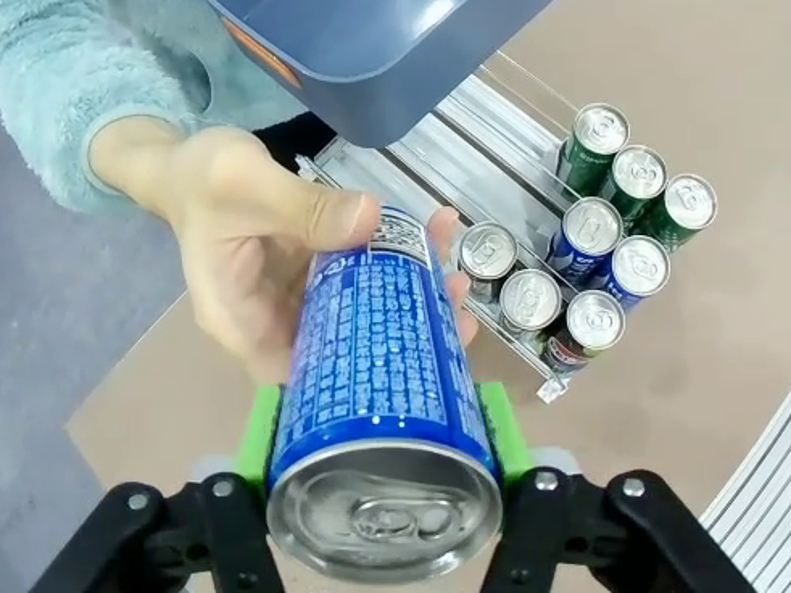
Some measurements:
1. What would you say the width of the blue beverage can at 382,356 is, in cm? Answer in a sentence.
To grasp the blue beverage can at 382,356, the gripper must open about 4.2 cm.
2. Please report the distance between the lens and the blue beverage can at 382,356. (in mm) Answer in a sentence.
The blue beverage can at 382,356 has a depth from the camera of 122 mm.
